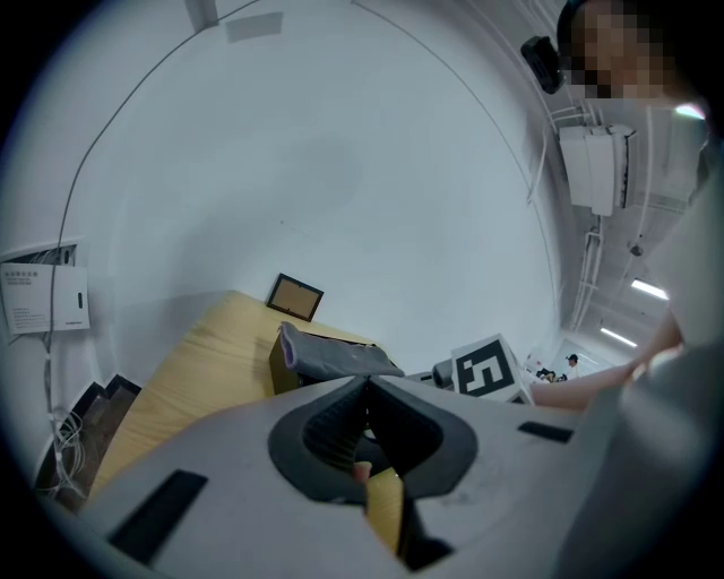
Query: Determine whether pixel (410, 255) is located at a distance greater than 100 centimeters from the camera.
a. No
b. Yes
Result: a
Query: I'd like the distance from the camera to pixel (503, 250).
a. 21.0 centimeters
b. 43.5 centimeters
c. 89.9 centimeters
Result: c
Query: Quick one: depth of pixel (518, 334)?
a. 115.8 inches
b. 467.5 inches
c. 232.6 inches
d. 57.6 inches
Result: d
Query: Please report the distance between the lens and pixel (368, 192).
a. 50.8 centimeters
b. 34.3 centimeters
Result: a
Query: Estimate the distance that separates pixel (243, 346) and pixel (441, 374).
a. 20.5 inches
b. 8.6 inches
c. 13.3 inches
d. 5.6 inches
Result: c
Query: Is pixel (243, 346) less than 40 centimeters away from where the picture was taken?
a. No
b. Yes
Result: b
